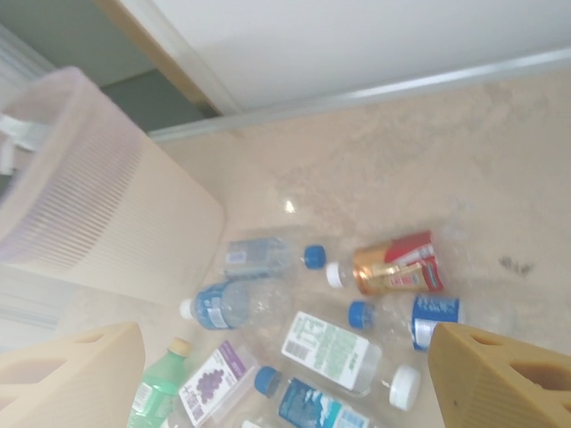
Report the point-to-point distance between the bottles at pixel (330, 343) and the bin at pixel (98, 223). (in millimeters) ~299mm
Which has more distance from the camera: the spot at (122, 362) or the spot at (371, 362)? The spot at (371, 362)
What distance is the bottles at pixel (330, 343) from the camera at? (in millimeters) ~385mm
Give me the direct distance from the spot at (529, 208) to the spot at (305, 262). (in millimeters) ~262mm
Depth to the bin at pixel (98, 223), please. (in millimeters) ~409mm
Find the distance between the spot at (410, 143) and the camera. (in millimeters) ~504mm
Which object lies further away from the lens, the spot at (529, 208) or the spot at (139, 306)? The spot at (139, 306)
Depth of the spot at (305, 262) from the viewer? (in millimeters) ~452mm
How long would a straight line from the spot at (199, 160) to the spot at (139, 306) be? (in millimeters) ~309mm
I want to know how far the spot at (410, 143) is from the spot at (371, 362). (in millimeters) ~307mm
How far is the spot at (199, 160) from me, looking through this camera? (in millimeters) ~739mm
